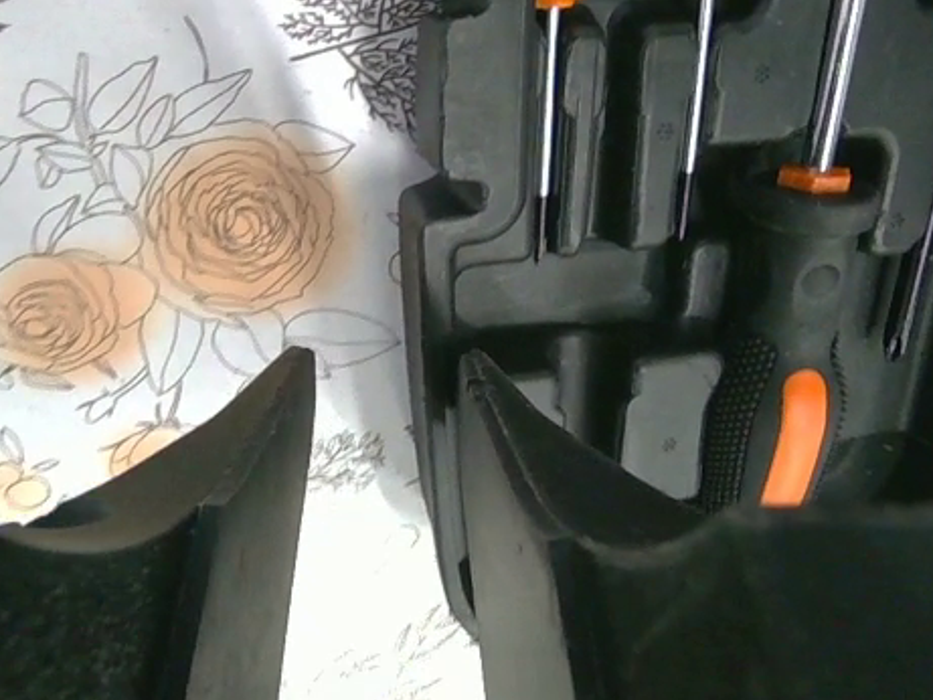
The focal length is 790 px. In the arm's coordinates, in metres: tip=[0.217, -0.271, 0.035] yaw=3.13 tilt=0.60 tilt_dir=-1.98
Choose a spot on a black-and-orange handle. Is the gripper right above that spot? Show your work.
Black-and-orange handle: at (776, 407)
Going straight down, the gripper lands at: (355, 316)
Offset right in the image ~ 0.083 m
Offset up in the image ~ -0.015 m
Image right, in the arm's axes = (cos(yaw), sin(yaw)) = (cos(3.13), sin(3.13)) = (-1.000, 0.012)
Image up, in the arm's axes = (-sin(yaw), cos(yaw)) = (-0.012, -1.000)
Move = offset right * image right + offset up * image up = 0.083 * (-1.000, 0.012) + (-0.015) * (-0.012, -1.000) = (-0.083, 0.016) m
New position = tip + move = (0.217, -0.271) + (-0.083, 0.016) = (0.134, -0.255) m
Distance to move = sqrt((-0.083)**2 + 0.016**2) = 0.085 m
Lined up (within 0.02 m)? 0.085 >= 0.02, so no
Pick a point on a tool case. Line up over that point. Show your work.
Tool case: at (602, 330)
Going straight down, the gripper lands at: (355, 316)
Offset right in the image ~ 0.052 m
Offset up in the image ~ -0.002 m
Image right, in the arm's axes = (cos(yaw), sin(yaw)) = (cos(3.13), sin(3.13)) = (-1.000, 0.012)
Image up, in the arm's axes = (-sin(yaw), cos(yaw)) = (-0.012, -1.000)
Move = offset right * image right + offset up * image up = 0.052 * (-1.000, 0.012) + (-0.002) * (-0.012, -1.000) = (-0.052, 0.003) m
New position = tip + move = (0.217, -0.271) + (-0.052, 0.003) = (0.165, -0.268) m
Distance to move = sqrt((-0.052)**2 + 0.003**2) = 0.052 m
Lined up already (within 0.02 m)? 0.052 >= 0.02, so no
